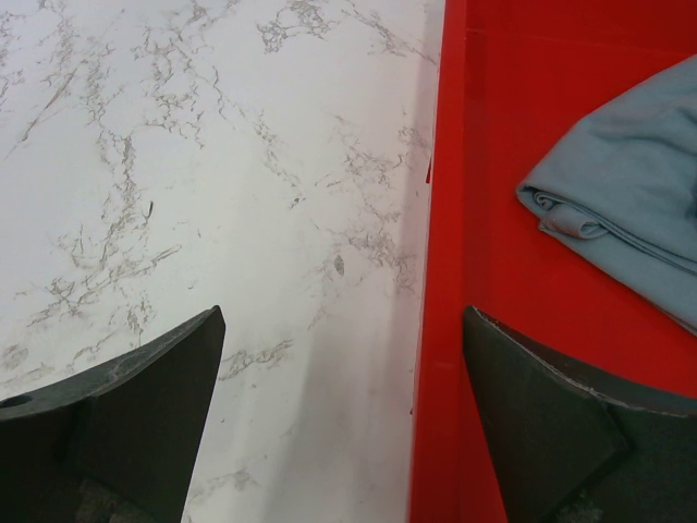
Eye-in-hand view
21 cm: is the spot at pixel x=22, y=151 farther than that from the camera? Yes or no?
Yes.

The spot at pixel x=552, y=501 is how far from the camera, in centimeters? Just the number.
8.6

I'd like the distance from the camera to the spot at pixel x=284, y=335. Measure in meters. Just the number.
0.225

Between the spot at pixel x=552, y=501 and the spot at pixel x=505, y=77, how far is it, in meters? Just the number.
0.339

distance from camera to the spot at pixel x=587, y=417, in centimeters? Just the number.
7.3

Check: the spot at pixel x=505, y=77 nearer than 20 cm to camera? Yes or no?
No.

